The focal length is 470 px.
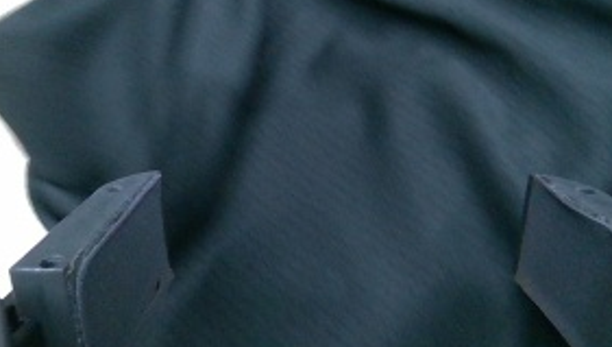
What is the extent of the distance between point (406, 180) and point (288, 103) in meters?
0.049

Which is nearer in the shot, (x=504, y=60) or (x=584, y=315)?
(x=584, y=315)

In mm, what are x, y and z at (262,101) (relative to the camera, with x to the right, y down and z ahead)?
(-15, -25, 165)

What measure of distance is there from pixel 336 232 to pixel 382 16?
0.090 m

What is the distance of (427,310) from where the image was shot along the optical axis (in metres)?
0.119

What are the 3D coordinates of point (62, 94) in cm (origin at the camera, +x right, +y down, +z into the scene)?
(-8.1, -2.6, 15.7)

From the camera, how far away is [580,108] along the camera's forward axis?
0.502 feet

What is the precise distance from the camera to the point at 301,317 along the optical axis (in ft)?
0.390

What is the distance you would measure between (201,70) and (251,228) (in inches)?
2.34

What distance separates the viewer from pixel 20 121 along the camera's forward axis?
15.2 cm

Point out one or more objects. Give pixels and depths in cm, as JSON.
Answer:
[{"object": "dark cloth", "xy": [364, 79], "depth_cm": 16.9}]

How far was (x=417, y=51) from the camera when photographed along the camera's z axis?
0.171m

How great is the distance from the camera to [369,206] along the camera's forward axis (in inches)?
5.56

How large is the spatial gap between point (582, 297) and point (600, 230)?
13 mm

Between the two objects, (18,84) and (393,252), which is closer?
(393,252)

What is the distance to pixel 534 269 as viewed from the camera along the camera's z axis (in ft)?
0.313

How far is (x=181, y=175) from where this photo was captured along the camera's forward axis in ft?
0.482

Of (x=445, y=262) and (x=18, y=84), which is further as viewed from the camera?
(x=18, y=84)
